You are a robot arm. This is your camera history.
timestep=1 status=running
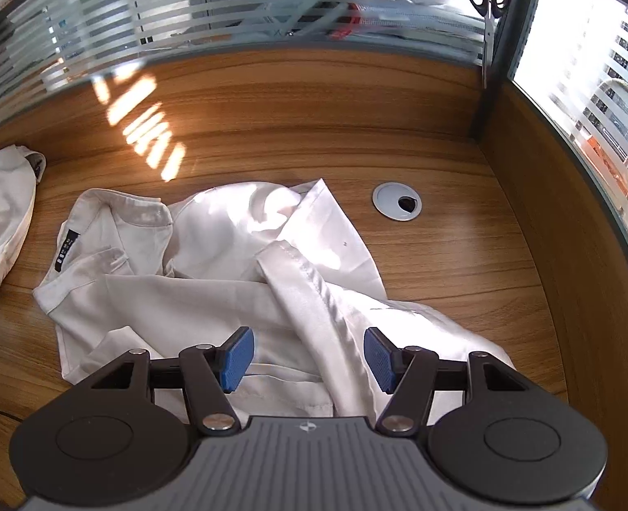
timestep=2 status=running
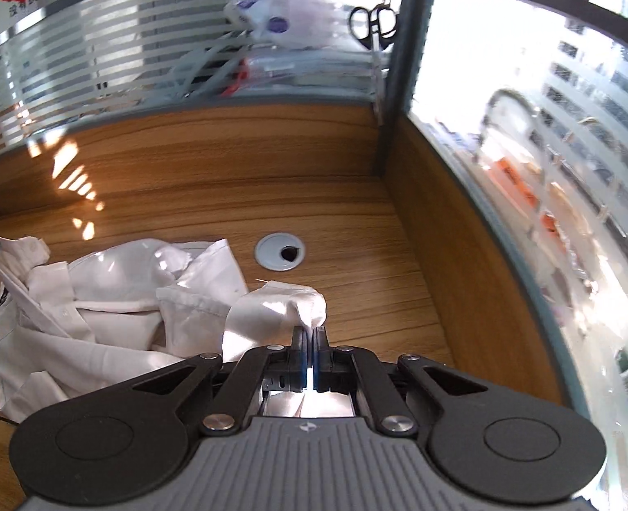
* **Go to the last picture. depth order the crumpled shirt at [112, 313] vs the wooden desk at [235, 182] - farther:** the wooden desk
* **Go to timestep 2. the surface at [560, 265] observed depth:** 6.7 inches
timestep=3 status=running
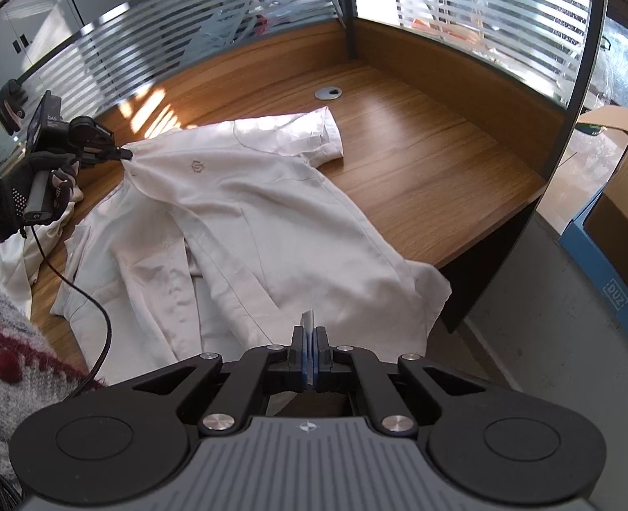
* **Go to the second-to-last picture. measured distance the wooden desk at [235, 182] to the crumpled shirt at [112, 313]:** 10.6 inches
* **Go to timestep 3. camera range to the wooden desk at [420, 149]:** 18.1 inches
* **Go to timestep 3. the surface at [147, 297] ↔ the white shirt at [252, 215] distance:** 7.5 inches
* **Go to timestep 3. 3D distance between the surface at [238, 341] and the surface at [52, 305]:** 15.9 inches
